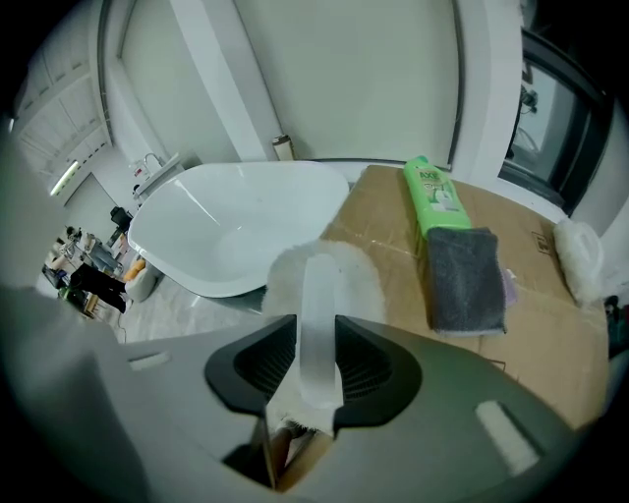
A string stretched from point [269, 242] to the bathtub at [237, 221] would measure 0.32m.
Measured in 3D, the distance from the green bottle at [432, 195] to the flattened cardboard at [385, 211] is 0.08m.
The range from the camera to the green bottle at [432, 195] is 0.20m.
In this image, the depth of point [219, 245] is roughly 0.94m.
Along the camera's viewing axis, the bathtub at [237, 221] is 0.94m out.
Point [219, 245] and point [303, 195] sit about 0.73m from each other.
